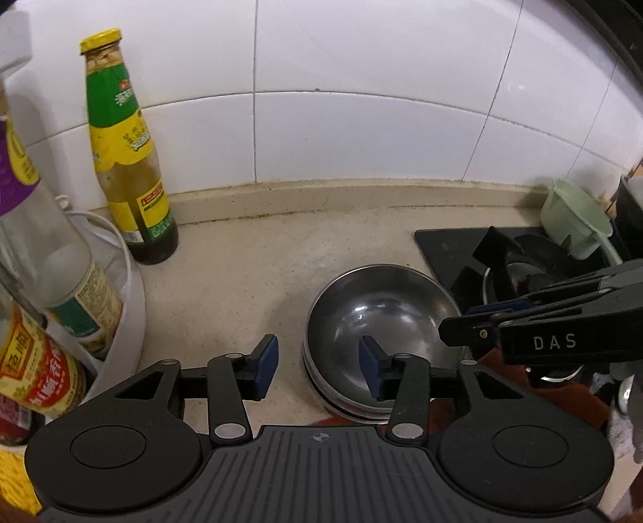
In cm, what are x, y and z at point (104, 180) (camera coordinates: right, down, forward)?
(-20.5, -8.8, 22.1)

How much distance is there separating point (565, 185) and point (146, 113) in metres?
0.71

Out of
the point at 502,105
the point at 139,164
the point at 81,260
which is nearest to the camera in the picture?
the point at 81,260

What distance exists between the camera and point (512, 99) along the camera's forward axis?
0.33 metres

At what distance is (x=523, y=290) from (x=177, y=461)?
1.324ft

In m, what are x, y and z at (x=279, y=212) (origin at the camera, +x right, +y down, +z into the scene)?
(-0.056, -0.082, 0.399)

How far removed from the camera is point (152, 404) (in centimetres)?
6.5

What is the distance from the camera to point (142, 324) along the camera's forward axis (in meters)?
0.26

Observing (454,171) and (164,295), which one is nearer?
(164,295)

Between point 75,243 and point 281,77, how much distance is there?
0.836ft

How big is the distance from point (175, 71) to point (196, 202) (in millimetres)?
170

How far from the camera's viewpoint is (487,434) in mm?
54

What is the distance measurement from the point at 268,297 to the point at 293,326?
0.04m

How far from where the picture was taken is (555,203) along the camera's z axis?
40.0 cm

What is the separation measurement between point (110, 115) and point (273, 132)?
18.9 cm

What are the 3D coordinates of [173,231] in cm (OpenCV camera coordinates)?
(-17.6, -5.0, 32.9)

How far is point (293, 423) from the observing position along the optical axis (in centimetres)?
23.6

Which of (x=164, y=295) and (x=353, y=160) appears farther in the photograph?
(x=353, y=160)

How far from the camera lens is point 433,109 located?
33.2 centimetres

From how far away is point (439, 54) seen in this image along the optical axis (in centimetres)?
27.0

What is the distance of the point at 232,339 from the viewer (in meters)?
0.28

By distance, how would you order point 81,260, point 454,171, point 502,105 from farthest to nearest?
point 454,171, point 502,105, point 81,260

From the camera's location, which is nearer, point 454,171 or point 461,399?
point 461,399
